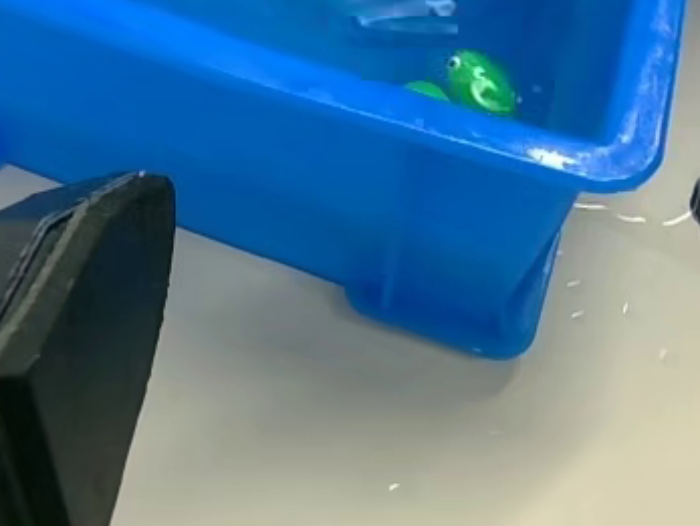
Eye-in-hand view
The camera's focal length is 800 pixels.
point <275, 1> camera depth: 9.1 inches
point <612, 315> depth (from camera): 8.3 inches
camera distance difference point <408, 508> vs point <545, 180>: 2.0 inches
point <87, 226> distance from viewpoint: 2.9 inches
